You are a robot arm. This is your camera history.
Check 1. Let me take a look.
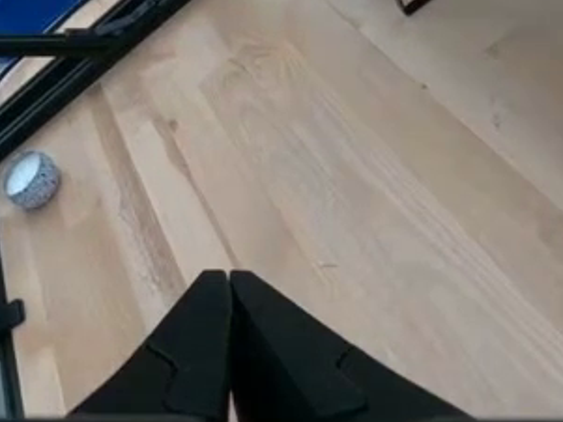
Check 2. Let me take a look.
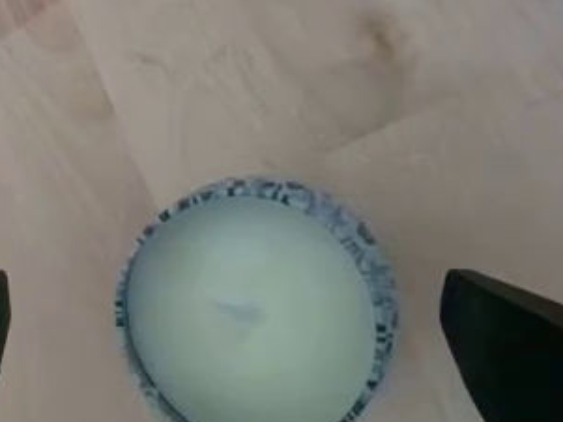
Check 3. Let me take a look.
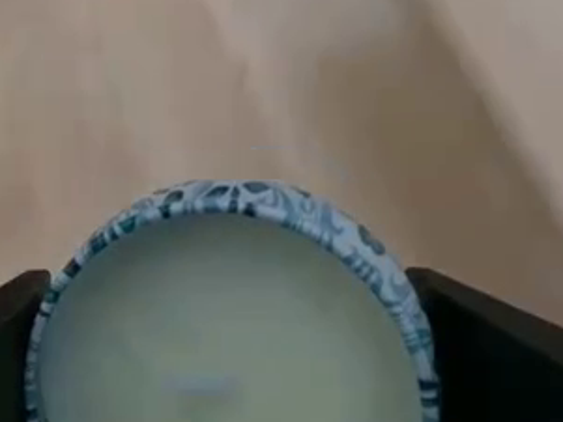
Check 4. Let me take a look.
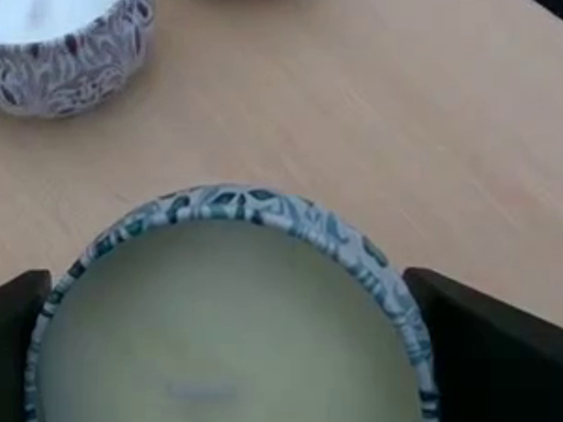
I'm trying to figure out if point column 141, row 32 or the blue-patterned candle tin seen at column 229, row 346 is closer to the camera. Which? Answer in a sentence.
Out of point column 141, row 32 and the blue-patterned candle tin seen at column 229, row 346, closest to the camera is the blue-patterned candle tin seen at column 229, row 346.
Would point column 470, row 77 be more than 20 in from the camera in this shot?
no
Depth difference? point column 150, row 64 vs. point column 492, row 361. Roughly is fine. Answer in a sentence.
The distance from the camera to point column 150, row 64 minus the distance to point column 492, row 361 comes out to 3 in.
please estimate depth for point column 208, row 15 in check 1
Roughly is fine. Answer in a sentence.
The z-distance from the camera to point column 208, row 15 in check 1 is 25 in.
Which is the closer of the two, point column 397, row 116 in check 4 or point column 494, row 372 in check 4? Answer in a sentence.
Of the two, point column 397, row 116 in check 4 and point column 494, row 372 in check 4, the one nearest the camera is point column 494, row 372 in check 4.
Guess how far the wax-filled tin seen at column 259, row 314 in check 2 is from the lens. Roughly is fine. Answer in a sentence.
The z-distance from the camera to the wax-filled tin seen at column 259, row 314 in check 2 is 5 in.
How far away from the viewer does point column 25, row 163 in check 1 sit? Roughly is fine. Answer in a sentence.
Looking through the camera, point column 25, row 163 in check 1 is about 24 in away.
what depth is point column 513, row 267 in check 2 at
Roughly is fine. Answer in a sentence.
Looking through the camera, point column 513, row 267 in check 2 is about 6 in away.
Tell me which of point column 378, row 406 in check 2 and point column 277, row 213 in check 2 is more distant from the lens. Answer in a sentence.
Between point column 378, row 406 in check 2 and point column 277, row 213 in check 2, the more distant from the lens is point column 378, row 406 in check 2.
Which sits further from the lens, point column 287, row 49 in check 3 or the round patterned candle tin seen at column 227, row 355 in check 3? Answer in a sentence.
Given the round patterned candle tin seen at column 227, row 355 in check 3 and point column 287, row 49 in check 3, the farther one from the lens is point column 287, row 49 in check 3.
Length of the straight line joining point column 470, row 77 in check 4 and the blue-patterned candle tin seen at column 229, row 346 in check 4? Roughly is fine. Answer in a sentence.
Going straight from point column 470, row 77 in check 4 to the blue-patterned candle tin seen at column 229, row 346 in check 4 covers 5 in.
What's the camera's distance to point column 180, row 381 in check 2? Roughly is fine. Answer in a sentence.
From the lens, point column 180, row 381 in check 2 is about 5 in away.
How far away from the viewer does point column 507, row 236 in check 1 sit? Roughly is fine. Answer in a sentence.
Seen from the camera, point column 507, row 236 in check 1 lies at a depth of 16 in.
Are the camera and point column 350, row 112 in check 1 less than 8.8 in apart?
no
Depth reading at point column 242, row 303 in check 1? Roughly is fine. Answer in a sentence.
From where the picture was taken, point column 242, row 303 in check 1 is about 4 in away.
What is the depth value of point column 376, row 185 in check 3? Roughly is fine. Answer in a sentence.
The distance between the lens and point column 376, row 185 in check 3 is 14 in.
